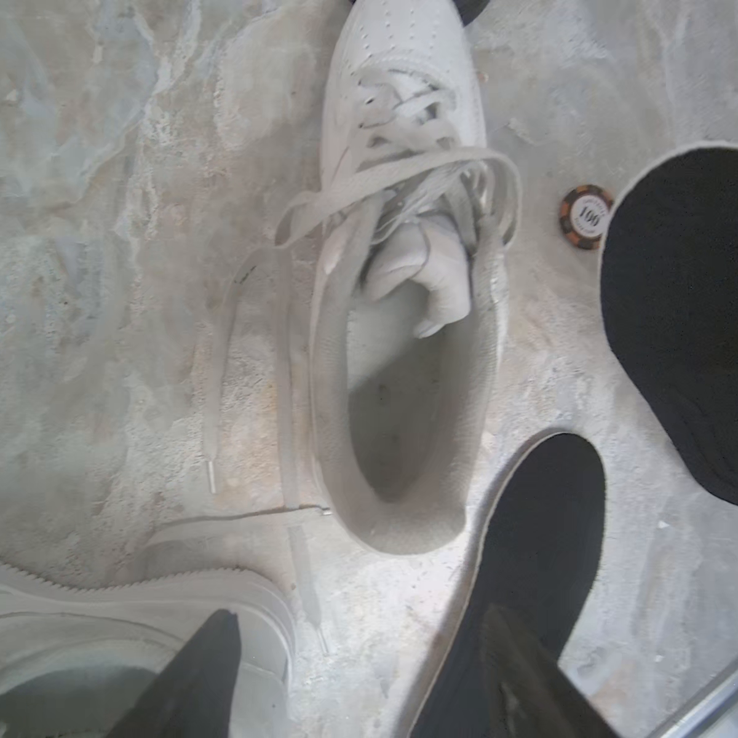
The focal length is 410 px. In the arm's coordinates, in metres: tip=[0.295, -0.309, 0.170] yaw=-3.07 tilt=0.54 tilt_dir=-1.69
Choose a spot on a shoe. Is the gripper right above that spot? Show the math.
Shoe: at (74, 654)
Where the gripper would land: (334, 495)
Gap right in the picture ~ -0.100 m
Gap up in the picture ~ -0.040 m
Picture right, in the arm's axes = (cos(yaw), sin(yaw)) = (cos(-3.07), sin(-3.07)) = (-0.997, -0.072)
Picture up, in the arm's axes = (-sin(yaw), cos(yaw)) = (0.072, -0.997)
Move = gap right * picture right + gap up * picture up = -0.100 * (-0.997, -0.072) + (-0.040) * (0.072, -0.997) = (0.097, 0.047) m
New position = tip + move = (0.295, -0.309) + (0.097, 0.047) = (0.392, -0.262) m
Length of the move = sqrt(0.097**2 + 0.047**2) = 0.108 m
Lined up (within 0.02 m)? 0.108 >= 0.02, so no
